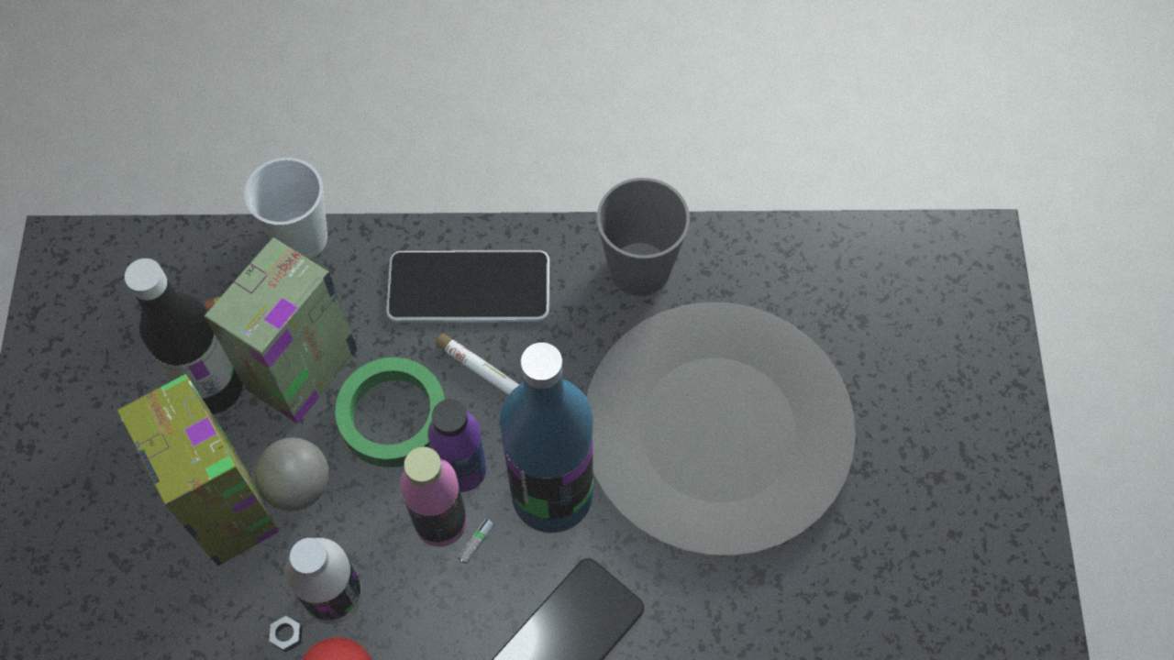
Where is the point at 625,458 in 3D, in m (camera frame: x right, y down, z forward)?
(0.037, 0.121, 1.310)

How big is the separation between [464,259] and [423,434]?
0.645 feet

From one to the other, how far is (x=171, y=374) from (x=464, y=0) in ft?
4.073

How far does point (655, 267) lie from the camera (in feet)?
4.345

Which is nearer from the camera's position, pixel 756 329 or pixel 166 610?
pixel 166 610

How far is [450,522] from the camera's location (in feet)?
4.053

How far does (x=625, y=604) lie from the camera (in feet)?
4.109

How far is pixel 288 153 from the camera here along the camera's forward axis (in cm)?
221.0

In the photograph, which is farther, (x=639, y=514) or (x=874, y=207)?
(x=874, y=207)

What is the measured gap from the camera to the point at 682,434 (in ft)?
4.354

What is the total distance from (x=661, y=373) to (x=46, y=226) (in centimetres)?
64.8

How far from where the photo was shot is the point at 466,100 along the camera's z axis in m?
2.252

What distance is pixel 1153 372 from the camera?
6.695ft

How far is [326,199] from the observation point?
2.173 meters

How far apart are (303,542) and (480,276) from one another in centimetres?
35.5

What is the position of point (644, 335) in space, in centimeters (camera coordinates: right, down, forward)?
(5.6, 0.6, 136.0)
